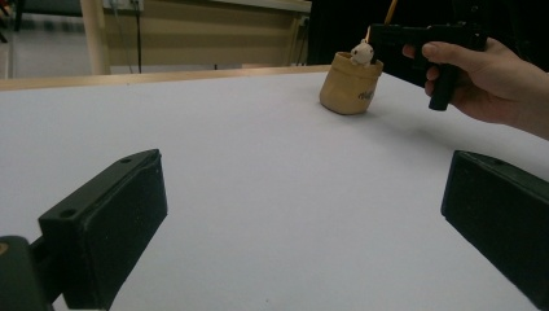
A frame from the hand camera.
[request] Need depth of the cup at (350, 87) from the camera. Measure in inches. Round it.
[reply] 16 in.
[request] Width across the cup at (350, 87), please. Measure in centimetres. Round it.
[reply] 7 cm.
